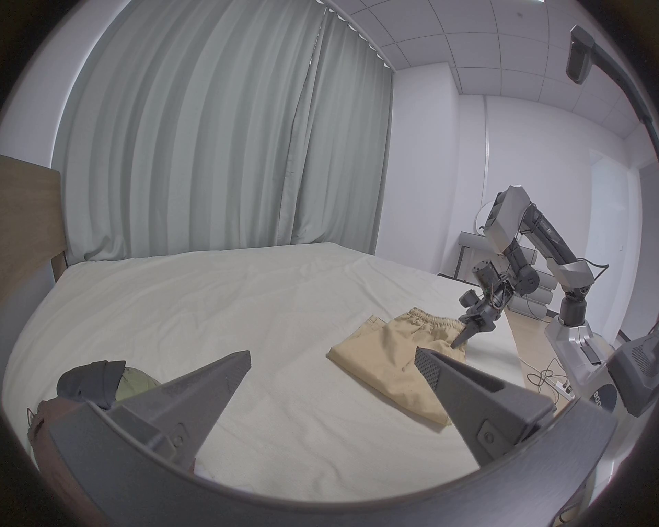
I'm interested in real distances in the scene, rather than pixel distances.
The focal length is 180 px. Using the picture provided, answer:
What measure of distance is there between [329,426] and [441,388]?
0.225m

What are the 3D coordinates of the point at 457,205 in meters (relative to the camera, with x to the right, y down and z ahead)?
(1.742, -0.799, 2.041)

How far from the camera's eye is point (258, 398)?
227 millimetres

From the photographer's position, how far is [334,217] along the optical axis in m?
1.692

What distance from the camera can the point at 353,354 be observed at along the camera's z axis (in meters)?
0.321

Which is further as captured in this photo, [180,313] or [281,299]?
[281,299]

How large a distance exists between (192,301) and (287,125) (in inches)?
50.67

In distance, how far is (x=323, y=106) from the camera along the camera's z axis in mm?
1166

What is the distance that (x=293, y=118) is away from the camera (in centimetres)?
106.7

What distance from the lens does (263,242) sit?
1286 mm

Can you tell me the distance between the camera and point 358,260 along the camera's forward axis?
1.178 m

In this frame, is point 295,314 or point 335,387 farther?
point 295,314

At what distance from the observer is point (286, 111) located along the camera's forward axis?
3.363 ft

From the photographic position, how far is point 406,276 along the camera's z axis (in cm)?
95.2

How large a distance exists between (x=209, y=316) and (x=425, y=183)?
225.8 cm

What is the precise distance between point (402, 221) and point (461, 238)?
85.3cm

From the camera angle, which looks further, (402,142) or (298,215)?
(402,142)

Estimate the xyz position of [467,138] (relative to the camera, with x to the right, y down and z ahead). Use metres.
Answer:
(1.940, -1.767, 1.767)

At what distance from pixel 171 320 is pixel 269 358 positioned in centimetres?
27.2

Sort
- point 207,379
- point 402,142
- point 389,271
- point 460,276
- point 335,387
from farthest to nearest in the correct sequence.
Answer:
point 460,276
point 402,142
point 389,271
point 335,387
point 207,379

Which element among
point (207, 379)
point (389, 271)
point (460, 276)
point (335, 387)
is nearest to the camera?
point (207, 379)

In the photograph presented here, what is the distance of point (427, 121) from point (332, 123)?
126.3 cm

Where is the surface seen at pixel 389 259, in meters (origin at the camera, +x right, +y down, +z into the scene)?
(0.758, -0.057, 2.190)
